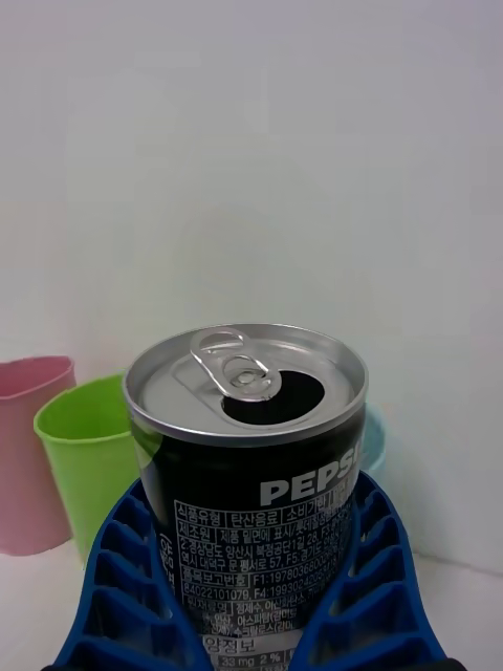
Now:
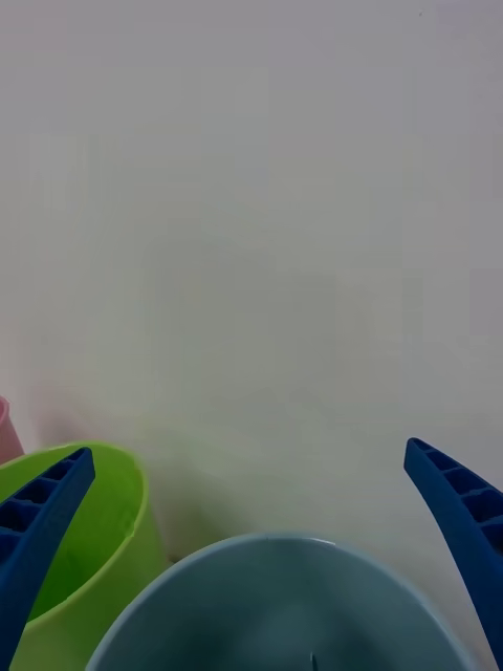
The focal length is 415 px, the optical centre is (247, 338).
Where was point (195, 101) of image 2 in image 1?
[232, 154]
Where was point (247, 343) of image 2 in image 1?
[257, 296]
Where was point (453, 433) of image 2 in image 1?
[376, 336]
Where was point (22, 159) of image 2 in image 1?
[105, 185]
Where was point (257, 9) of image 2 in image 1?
[269, 112]
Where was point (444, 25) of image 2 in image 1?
[359, 128]
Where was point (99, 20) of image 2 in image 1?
[175, 109]
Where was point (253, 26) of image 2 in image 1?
[267, 119]
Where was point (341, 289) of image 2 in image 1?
[313, 257]
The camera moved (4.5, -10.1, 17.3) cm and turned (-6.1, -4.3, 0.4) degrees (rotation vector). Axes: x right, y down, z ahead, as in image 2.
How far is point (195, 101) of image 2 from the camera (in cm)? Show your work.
In image 1: (232, 154)
Lens distortion: small
Corrected for the turn = (232, 154) rotated by (6.1, 4.3, -0.4) degrees = (262, 98)
Shift in x = 262 - 195 = 67 px
Pixels from centre = 262 - 247 = 15 px
Depth = (focal length * move right - pixels from centre * move ahead) / shift = (415 * 4.5 - 15 * 17.3) / 67 = (1867.5 - 259.5) / 67 = 1608 / 67 = 24.0 cm
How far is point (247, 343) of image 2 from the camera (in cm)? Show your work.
In image 1: (257, 296)
Lens distortion: small
Corrected for the turn = (257, 296) rotated by (6.1, 4.3, -0.4) degrees = (288, 250)
Shift in y = 250 - 343 = -93 px
Pixels from centre = 250 - 338 = -88 px
Depth = (focal length * move down - pixels from centre * move ahead) / shift = (415 * (-10.1) - (-88) * 17.3) / (-93) = (-4191.5 - (-1522.4)) / (-93) = -2669.1 / (-93) = 28.7 cm
